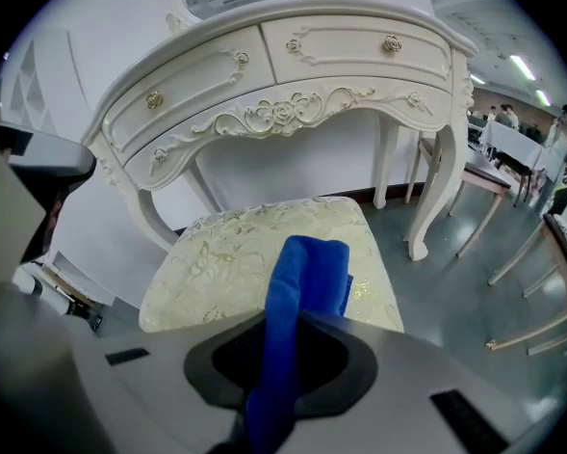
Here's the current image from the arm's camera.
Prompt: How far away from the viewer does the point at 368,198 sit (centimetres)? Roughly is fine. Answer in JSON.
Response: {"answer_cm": 81}

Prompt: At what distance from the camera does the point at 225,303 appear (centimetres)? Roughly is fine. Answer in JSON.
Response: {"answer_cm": 13}

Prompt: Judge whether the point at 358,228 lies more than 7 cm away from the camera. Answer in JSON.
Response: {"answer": true}

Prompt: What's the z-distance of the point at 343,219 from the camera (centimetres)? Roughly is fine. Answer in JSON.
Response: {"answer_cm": 18}

